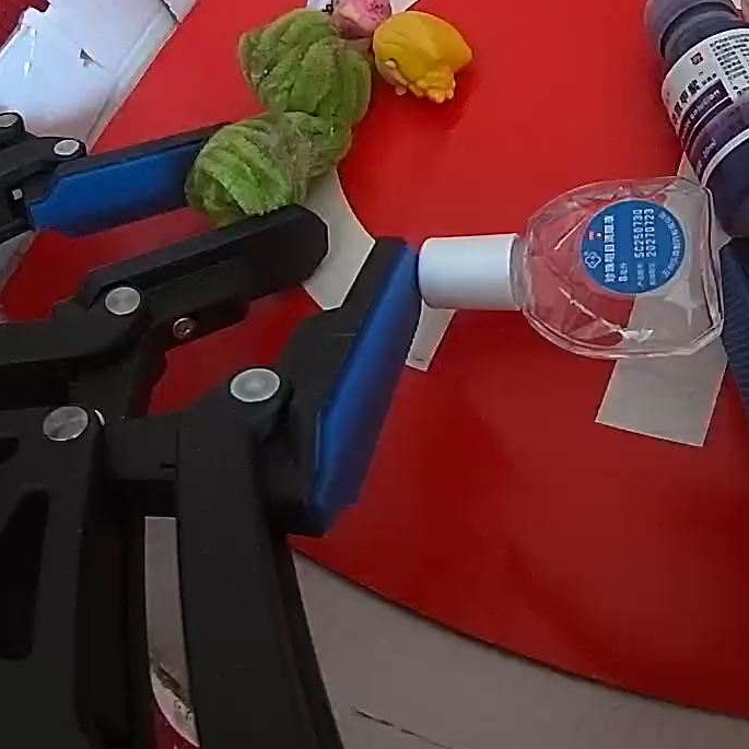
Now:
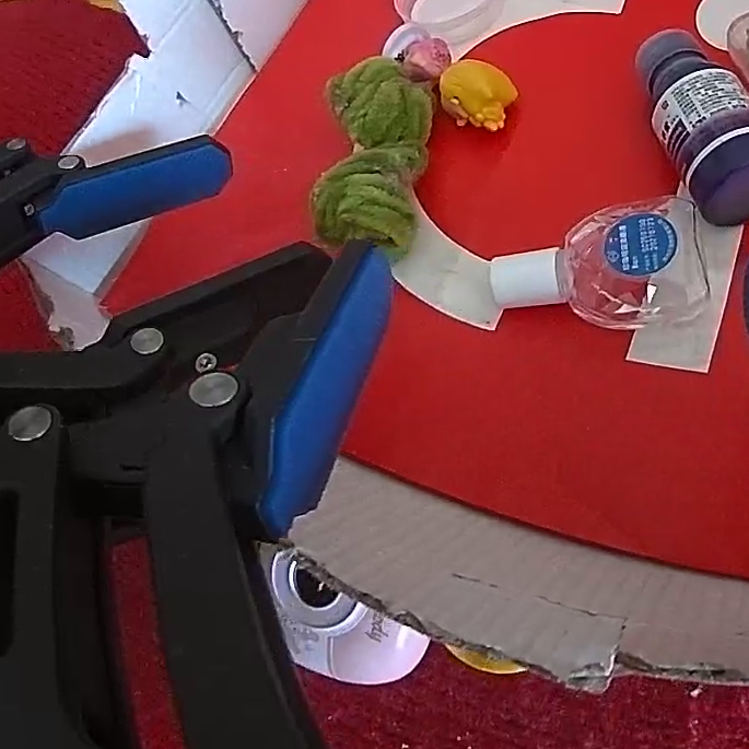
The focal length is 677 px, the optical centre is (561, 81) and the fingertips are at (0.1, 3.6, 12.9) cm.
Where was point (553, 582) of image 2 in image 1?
[491, 725]
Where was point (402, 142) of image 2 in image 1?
[324, 115]
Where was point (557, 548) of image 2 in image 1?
[499, 668]
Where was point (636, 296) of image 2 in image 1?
[621, 315]
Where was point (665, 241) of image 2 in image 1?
[667, 246]
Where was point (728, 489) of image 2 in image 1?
[722, 591]
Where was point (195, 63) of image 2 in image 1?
[103, 16]
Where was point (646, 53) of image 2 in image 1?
[657, 5]
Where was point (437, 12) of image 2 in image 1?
out of view
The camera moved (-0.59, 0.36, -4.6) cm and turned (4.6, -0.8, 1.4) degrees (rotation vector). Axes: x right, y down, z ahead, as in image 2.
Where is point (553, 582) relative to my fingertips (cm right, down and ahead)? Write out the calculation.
Match in image 1: (491, 725)
Lens distortion: too large to triangulate
Estimated depth ≈ 10.2 cm
Right of the camera ≈ -0.1 cm
Down from the camera ≈ 9.5 cm
Offset = (right, down, depth) − fingertips = (-0.1, 9.5, 10.2) − (0.1, 3.6, 12.9) = (-0.2, 5.9, -2.7) cm
Between the fingers? no
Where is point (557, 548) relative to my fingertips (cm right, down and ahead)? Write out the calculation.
Match in image 1: (499, 668)
Lens distortion: too large to triangulate
Estimated depth ≈ 11.8 cm
Right of the camera ≈ -0.1 cm
Down from the camera ≈ 9.9 cm
Offset = (right, down, depth) − fingertips = (-0.1, 9.9, 11.8) − (0.1, 3.6, 12.9) = (-0.2, 6.3, -1.1) cm
Between the fingers? no
